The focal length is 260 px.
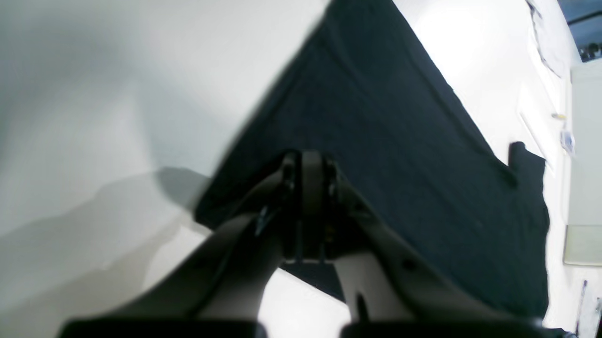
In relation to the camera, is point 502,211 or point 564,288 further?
point 564,288

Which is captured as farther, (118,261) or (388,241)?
(118,261)

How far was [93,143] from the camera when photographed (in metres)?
0.148

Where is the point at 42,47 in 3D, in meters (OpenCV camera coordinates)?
(-0.150, -0.071, 0.142)

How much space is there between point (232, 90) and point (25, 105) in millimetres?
116

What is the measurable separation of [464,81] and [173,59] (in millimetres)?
394

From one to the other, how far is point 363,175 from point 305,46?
0.438 feet

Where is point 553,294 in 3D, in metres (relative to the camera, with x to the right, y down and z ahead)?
(0.530, 0.263, 0.537)

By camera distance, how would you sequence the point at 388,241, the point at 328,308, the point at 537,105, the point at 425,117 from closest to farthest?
the point at 388,241
the point at 328,308
the point at 425,117
the point at 537,105

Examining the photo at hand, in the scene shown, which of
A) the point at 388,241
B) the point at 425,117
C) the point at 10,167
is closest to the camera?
the point at 388,241

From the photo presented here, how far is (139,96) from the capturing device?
163 millimetres

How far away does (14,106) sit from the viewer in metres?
0.133

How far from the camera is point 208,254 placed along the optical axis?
0.065m

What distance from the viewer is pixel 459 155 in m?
0.350

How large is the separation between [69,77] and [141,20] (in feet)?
0.195

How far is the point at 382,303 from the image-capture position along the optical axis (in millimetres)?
62

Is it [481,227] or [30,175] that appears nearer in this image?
[30,175]

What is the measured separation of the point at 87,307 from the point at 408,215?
10.76 inches

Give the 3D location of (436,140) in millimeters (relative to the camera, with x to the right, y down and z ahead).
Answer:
(166, -40, 324)

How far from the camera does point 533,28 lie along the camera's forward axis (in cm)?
58.7

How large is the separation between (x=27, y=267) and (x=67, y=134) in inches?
2.84

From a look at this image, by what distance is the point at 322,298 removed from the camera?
21.5 centimetres

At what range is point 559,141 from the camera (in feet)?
2.019
